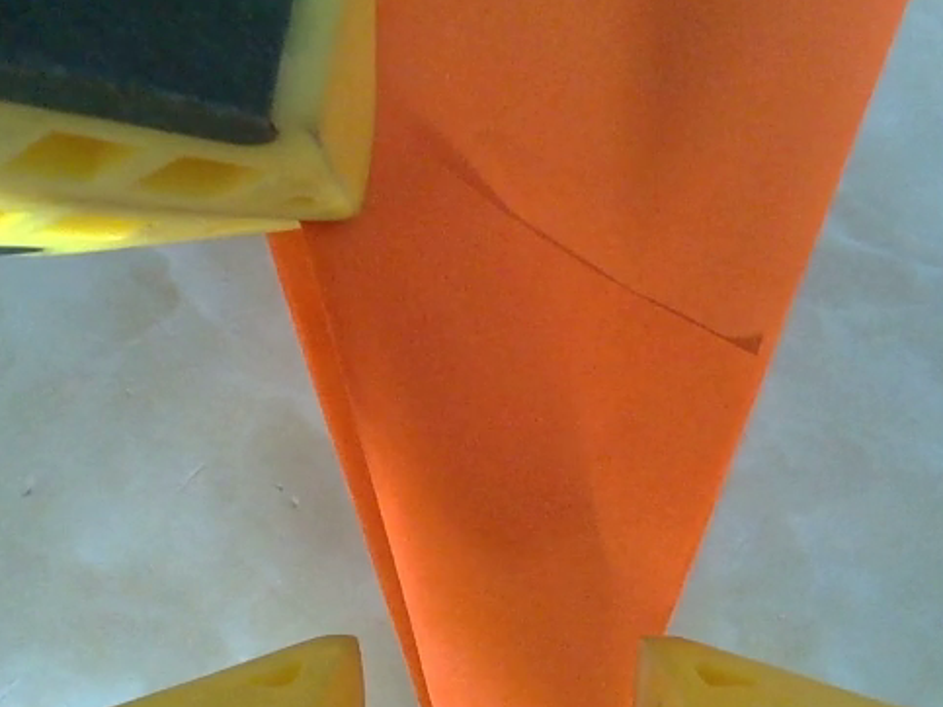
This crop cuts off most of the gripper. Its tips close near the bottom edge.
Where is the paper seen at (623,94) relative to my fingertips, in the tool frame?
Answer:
Right: 0.021 m, up: 0.060 m, forward: 0.067 m.
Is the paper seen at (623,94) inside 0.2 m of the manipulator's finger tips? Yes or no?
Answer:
Yes.
